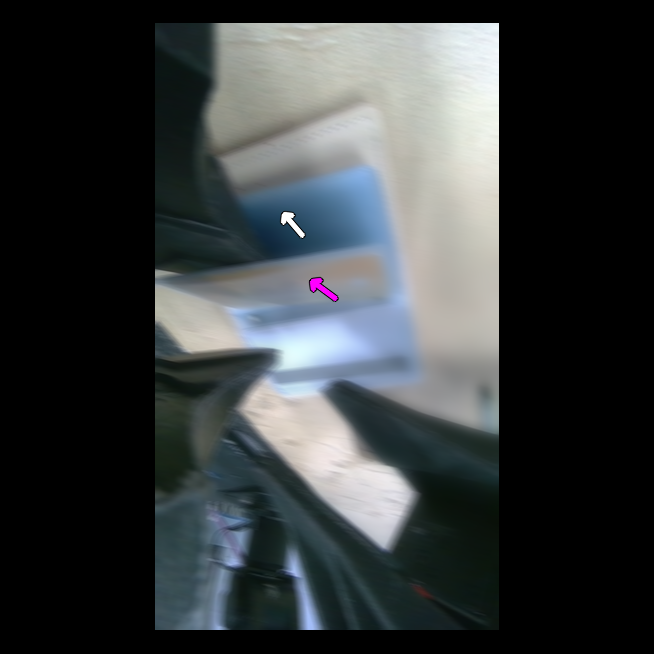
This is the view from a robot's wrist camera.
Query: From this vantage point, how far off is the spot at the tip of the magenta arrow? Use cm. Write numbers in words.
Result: Thirteen centimetres
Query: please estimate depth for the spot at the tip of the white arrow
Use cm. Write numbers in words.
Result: Thirteen centimetres
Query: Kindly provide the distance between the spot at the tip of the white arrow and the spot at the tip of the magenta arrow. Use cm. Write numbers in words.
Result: Three centimetres
